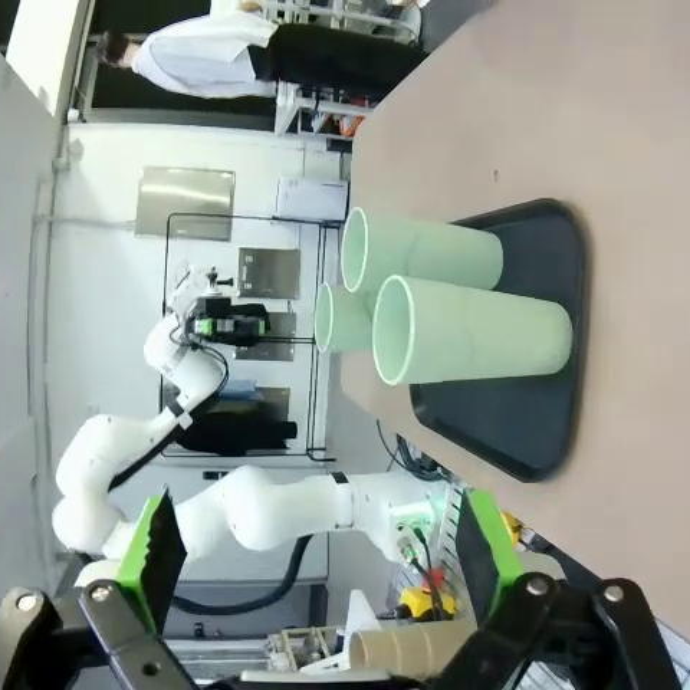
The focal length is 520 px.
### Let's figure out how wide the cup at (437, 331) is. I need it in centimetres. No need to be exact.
7

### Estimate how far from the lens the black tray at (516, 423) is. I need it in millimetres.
485

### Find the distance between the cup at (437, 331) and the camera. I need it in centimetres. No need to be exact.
37

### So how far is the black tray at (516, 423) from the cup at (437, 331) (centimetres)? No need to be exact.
18

